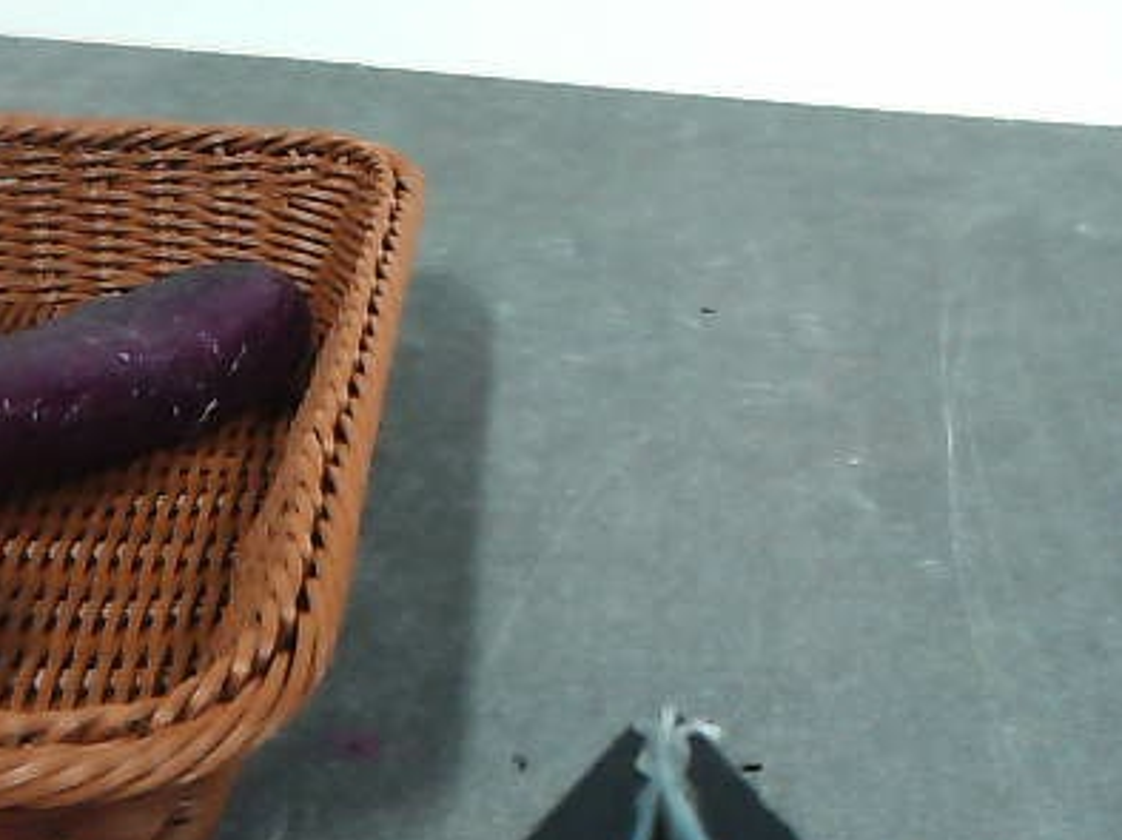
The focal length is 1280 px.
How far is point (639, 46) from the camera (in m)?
0.72
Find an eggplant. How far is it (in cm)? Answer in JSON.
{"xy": [143, 368], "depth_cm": 32.5}
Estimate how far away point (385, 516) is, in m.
0.36
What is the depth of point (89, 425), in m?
0.32
